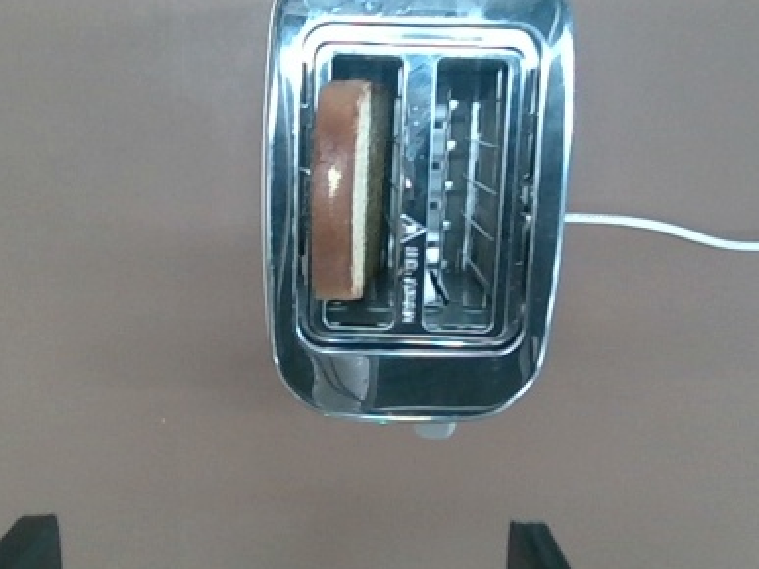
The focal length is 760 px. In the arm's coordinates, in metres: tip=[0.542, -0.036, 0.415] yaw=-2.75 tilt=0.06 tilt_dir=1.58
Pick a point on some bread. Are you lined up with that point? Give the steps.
Bread: pixel (352, 110)
Spot straight below the gripper: (327, 297)
Gap right in the picture ≈ 0.014 m
Gap up in the picture ≈ 0.095 m
Picture right, in the arm's axes = (cos(yaw), sin(yaw)) = (cos(-2.75), sin(-2.75)) = (-0.924, -0.382)
Picture up, in the arm's axes = (-sin(yaw), cos(yaw)) = (0.382, -0.924)
Move = gap right * picture right + gap up * picture up = 0.014 * (-0.924, -0.382) + 0.095 * (0.382, -0.924) = (0.023, -0.093) m
Goal = tip + move = (0.542, -0.036) + (0.023, -0.093) = (0.565, -0.129) m
Length of the move = sqrt(0.023^2 + (-0.093)^2) = 0.096 m
Lined up (within 0.02 m)? 0.096 >= 0.02, so no
